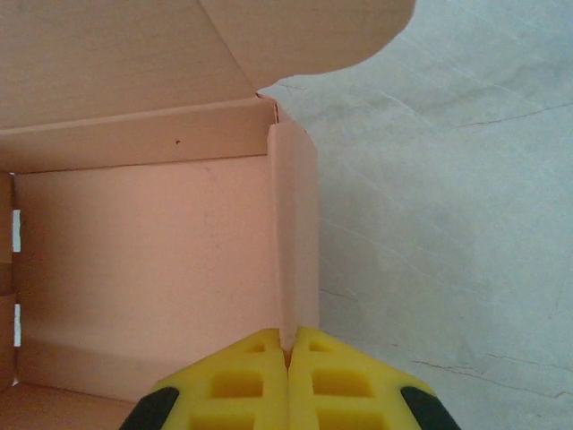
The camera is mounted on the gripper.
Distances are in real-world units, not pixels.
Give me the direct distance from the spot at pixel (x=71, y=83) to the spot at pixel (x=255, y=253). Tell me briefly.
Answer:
It's about 7.6 centimeters.
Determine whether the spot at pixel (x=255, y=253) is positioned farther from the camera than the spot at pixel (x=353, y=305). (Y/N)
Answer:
N
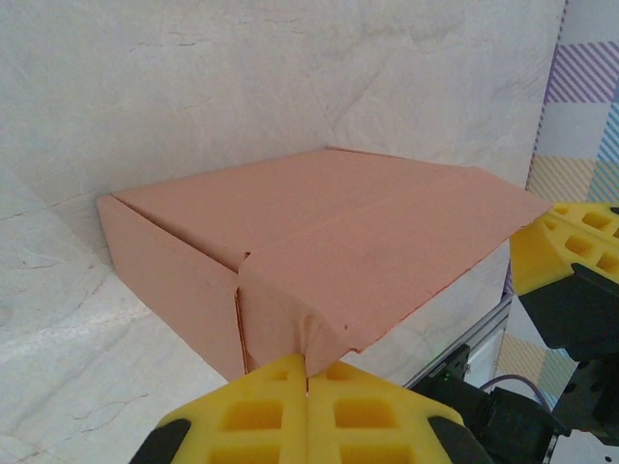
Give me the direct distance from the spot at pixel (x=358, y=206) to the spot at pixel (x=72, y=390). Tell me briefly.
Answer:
It's about 15.7 centimeters.
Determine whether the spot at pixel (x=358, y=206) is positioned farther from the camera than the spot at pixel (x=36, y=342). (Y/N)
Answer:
N
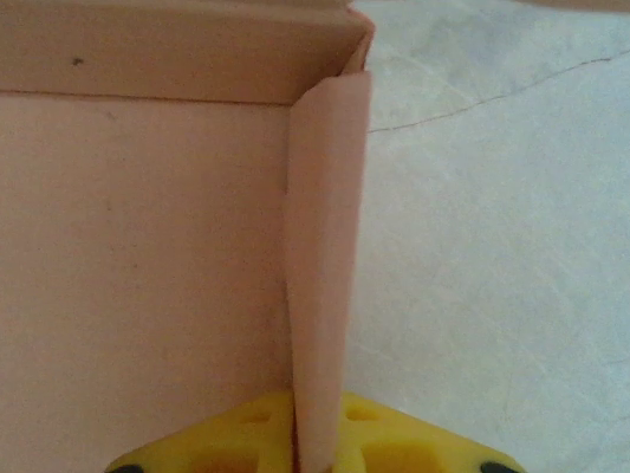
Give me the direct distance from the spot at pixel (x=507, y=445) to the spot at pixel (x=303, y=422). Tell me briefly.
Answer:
It's about 7.1 centimeters.
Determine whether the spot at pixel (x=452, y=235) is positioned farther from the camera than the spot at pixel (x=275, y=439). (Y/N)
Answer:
Y
